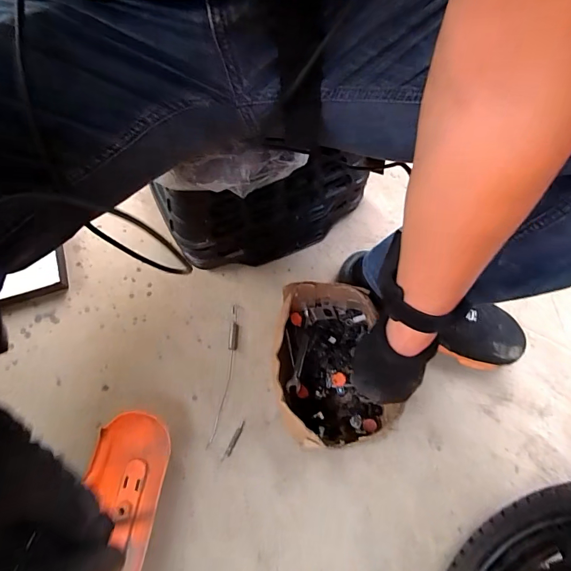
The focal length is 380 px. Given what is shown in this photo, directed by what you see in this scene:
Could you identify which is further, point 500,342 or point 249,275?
point 249,275

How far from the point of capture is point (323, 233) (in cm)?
63.1

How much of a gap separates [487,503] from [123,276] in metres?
0.62

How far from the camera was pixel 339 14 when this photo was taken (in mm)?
274

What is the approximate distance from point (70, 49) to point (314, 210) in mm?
365

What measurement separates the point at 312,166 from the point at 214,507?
480mm

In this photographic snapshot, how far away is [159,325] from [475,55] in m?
0.53

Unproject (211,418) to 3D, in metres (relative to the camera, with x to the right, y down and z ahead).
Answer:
(-0.105, 0.190, 0.546)

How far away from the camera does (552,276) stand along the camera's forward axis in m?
0.34

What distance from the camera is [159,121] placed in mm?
320

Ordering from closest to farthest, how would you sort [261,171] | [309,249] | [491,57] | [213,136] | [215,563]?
[491,57], [213,136], [261,171], [215,563], [309,249]

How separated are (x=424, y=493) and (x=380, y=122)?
47.3cm

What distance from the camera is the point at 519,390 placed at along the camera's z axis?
1.820ft

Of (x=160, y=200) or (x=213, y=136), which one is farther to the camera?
(x=160, y=200)

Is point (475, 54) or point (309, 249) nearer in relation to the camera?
point (475, 54)

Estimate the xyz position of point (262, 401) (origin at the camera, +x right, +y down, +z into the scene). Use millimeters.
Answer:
(-33, 168, 556)

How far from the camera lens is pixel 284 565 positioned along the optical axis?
1.620 feet

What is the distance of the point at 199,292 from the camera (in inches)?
24.04

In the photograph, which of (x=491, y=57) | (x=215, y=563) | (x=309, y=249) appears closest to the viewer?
(x=491, y=57)

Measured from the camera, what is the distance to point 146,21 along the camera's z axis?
0.894 ft

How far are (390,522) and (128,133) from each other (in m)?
0.55

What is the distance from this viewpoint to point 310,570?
0.49 m

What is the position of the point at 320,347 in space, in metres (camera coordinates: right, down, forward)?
(0.051, 0.091, 0.559)
